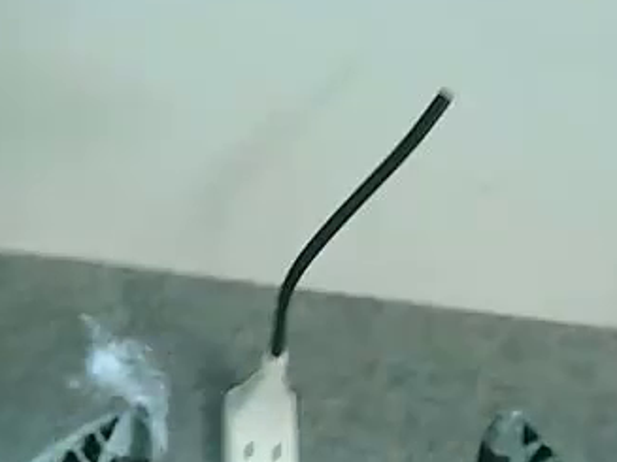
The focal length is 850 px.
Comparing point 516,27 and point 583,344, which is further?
point 583,344

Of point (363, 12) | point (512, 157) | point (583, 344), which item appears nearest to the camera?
point (363, 12)

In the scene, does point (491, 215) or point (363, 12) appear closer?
point (363, 12)

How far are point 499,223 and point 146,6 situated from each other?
7.52 inches

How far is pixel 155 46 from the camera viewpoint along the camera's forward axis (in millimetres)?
330

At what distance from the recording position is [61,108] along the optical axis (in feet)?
1.186

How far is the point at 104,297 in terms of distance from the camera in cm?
42.1

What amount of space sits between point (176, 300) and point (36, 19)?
6.32 inches

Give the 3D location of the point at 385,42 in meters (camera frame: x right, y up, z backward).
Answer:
(0.029, 0.071, -0.327)

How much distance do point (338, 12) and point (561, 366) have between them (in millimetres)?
232

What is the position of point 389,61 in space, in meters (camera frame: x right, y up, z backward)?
(0.031, 0.065, -0.334)

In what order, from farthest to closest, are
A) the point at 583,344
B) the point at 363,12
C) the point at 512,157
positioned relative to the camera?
the point at 583,344 > the point at 512,157 > the point at 363,12

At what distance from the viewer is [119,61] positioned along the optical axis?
338 mm

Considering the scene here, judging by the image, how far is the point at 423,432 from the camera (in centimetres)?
40.7

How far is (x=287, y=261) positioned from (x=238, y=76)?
12.6cm

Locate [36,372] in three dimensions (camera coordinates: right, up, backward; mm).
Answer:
(-126, -66, -385)

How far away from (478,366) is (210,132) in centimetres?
18.5

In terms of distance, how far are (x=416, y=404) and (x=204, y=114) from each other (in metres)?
0.175

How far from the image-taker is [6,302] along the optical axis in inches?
16.04

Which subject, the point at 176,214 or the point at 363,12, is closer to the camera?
the point at 363,12

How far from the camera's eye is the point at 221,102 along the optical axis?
1.153ft

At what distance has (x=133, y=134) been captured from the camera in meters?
0.371

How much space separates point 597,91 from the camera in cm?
35.0
